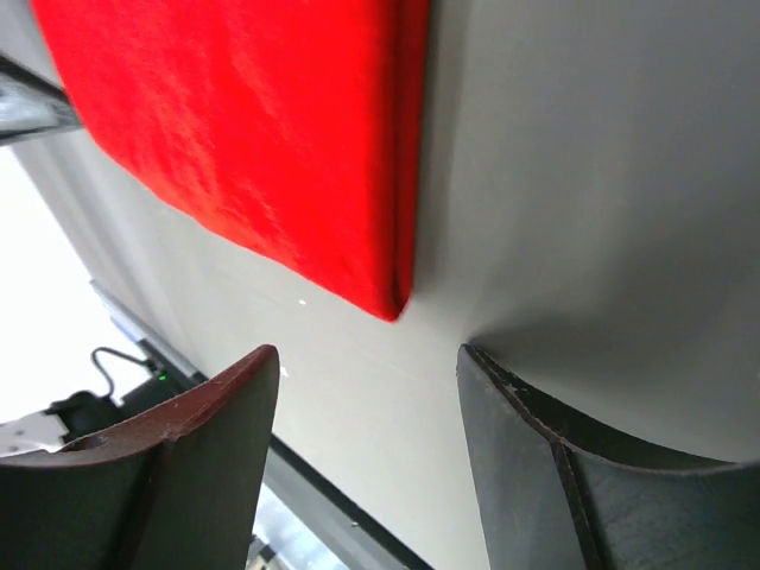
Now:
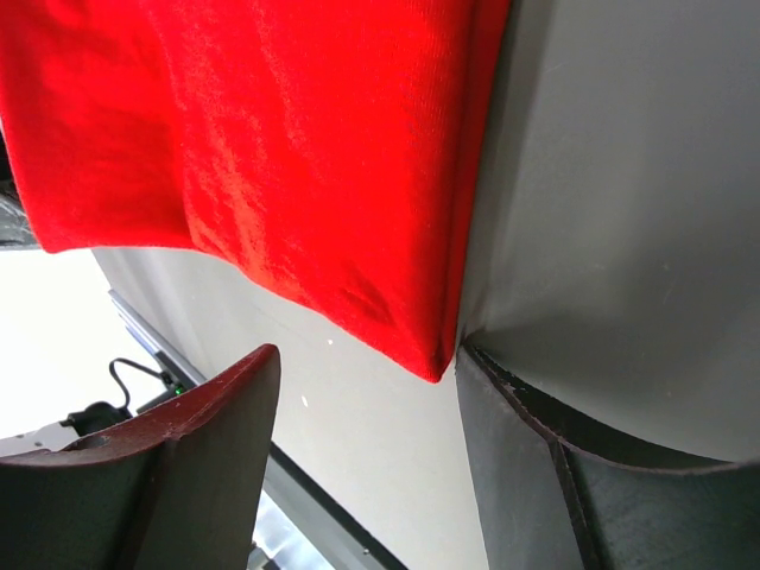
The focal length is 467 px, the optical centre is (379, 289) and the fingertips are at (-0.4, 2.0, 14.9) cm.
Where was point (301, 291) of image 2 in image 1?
[254, 235]
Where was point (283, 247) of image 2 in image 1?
[232, 188]
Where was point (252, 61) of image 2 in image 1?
out of view
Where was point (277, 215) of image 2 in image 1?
[228, 155]
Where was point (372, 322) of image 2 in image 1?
[330, 266]
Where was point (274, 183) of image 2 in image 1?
[222, 117]
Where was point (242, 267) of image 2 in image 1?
[196, 215]
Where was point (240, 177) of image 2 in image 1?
[190, 113]
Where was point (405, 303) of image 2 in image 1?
[360, 241]
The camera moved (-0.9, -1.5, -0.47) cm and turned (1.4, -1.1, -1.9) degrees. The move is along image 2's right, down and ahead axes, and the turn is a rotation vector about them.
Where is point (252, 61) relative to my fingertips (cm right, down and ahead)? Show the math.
Same point in image 1: out of view, so can't triangulate
Depth by eye ≈ 13.3 cm
Right of the camera = (x - centre x) × depth / focal length = (252 - 379) × 13.3 / 467 = -3.6 cm
Down from the camera = (y - centre y) × depth / focal length = (61 - 289) × 13.3 / 467 = -6.5 cm
Offset = (right, down, depth) - fingertips = (-3.6, -6.5, 13.3) - (-0.4, 2.0, 14.9) = (-3.2, -8.5, -1.6) cm
Is that point where the fingertips would close? no
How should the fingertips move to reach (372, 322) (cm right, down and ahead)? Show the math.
Same point in image 1: (330, 266)
Lens distortion: small
With the camera's turn undone = (330, 266) rotated by (-1.4, 1.1, 1.9) degrees = (340, 276)
Disparity in y = 276 - 322 = -46 px
Pixels from centre = 276 - 289 = -13 px
Depth = (focal length × move down - pixels from centre × move ahead) / disparity = (467 × (-1.5) - (-13) × (-0.47)) / (-46) = (-700.5 - 6.11) / (-46) = -706.61 / (-46) = 15.4 cm
Right of the camera = (x - centre x) × depth / focal length = (372 - 379) × 15.4 / 467 = -0.2 cm
Down from the camera = (y - centre y) × depth / focal length = (322 - 289) × 15.4 / 467 = 1.1 cm
Offset = (right, down, depth) - fingertips = (-0.2, 1.1, 15.4) - (-0.4, 2.0, 14.9) = (0.2, -0.9, 0.5) cm
Is that point where the fingertips would close? maybe
